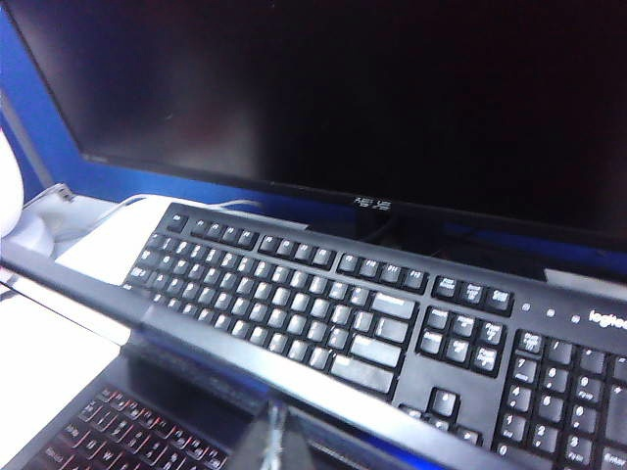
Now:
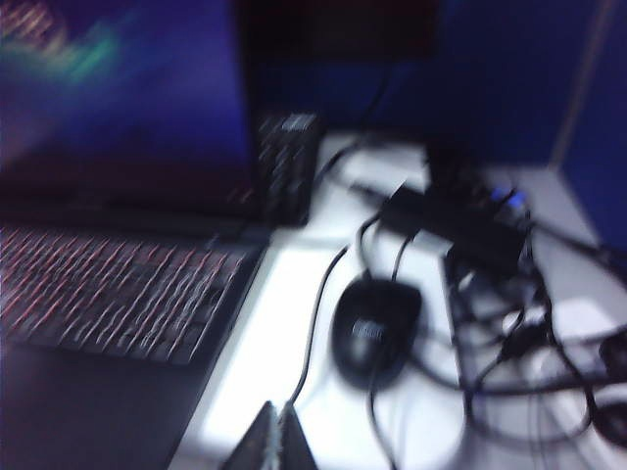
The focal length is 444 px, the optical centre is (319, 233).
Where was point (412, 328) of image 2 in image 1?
out of view
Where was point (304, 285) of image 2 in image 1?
out of view
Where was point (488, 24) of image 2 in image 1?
out of view
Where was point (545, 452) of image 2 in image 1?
out of view
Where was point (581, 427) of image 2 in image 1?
out of view
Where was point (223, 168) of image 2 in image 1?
out of view
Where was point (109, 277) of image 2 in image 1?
out of view
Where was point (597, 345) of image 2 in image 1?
out of view
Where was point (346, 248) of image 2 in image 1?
out of view
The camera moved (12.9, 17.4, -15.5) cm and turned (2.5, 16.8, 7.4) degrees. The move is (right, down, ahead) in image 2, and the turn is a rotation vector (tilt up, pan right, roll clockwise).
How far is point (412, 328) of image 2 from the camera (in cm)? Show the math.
Same point in image 1: out of view, so can't triangulate
Depth by eye ≈ 30.6 cm
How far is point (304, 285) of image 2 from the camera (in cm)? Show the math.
Same point in image 1: out of view, so can't triangulate
Depth by eye ≈ 38.5 cm
